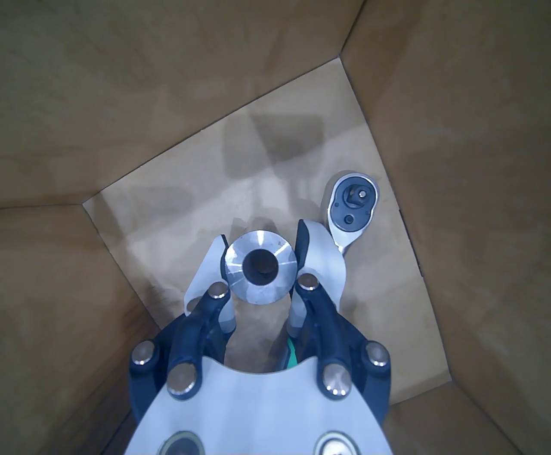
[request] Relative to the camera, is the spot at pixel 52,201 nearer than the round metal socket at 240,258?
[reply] no
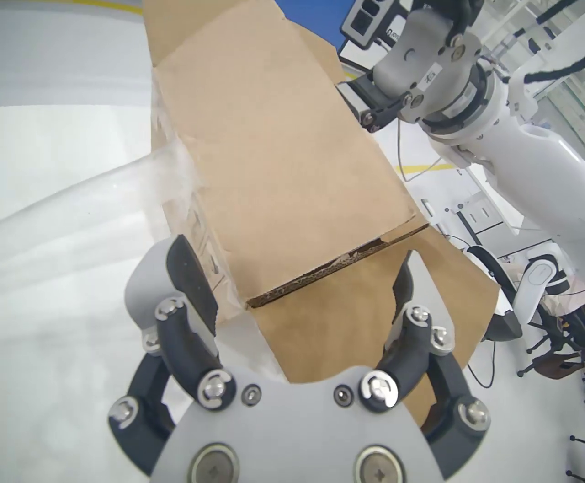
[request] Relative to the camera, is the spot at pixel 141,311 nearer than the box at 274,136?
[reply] yes
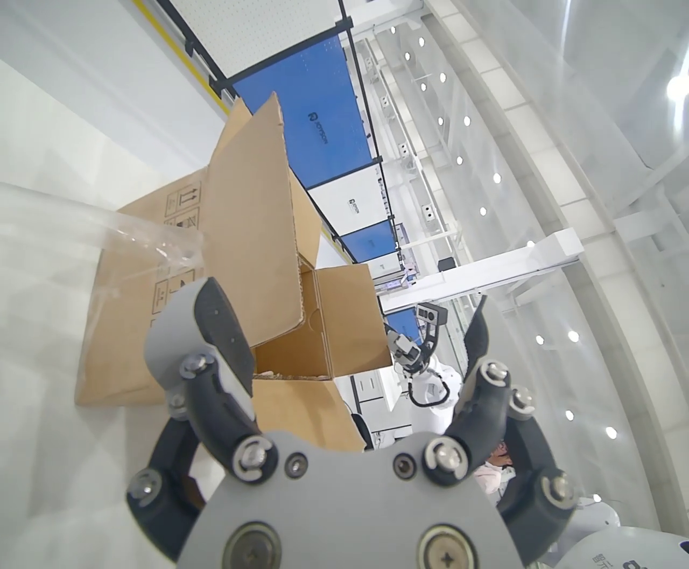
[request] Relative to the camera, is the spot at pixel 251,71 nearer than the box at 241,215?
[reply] no
